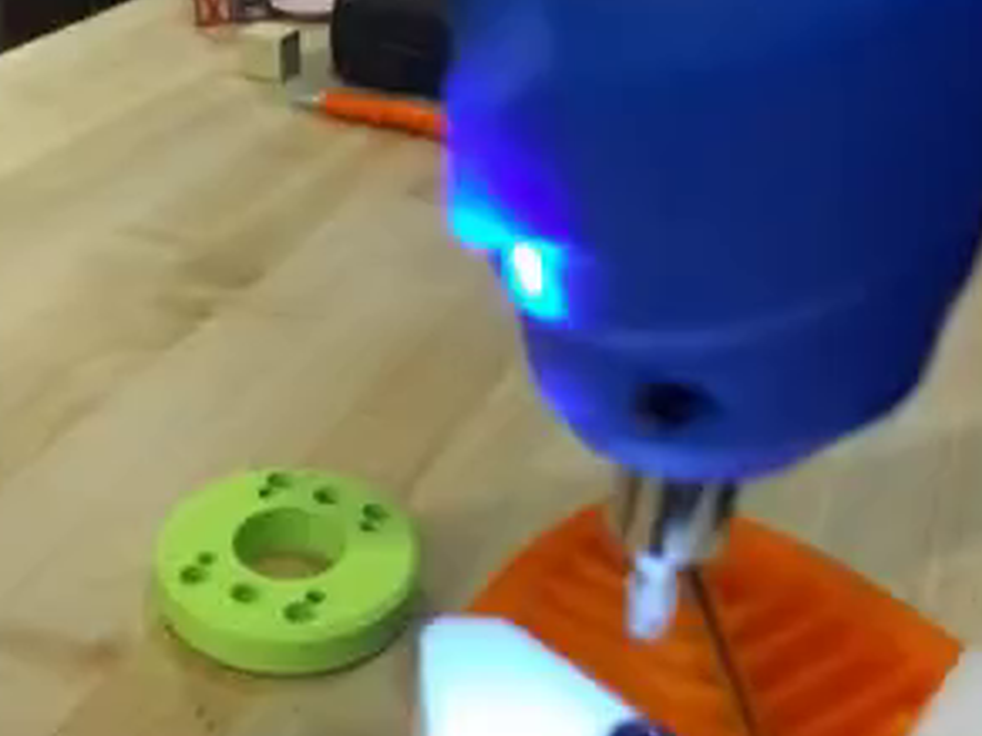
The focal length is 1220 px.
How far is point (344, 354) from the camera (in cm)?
54.9
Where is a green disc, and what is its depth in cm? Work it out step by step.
Position in the image: (287, 546)
Endpoints: (156, 573), (415, 573)
Apparent size = 415 − 156 = 259 px
Actual size ≈ 8.5 cm
Distance from the camera = focal length × actual size ÷ apparent size = 1220 × 8.5 ÷ 259 = 40.0 cm
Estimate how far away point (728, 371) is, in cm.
9.2
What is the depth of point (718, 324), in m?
0.089
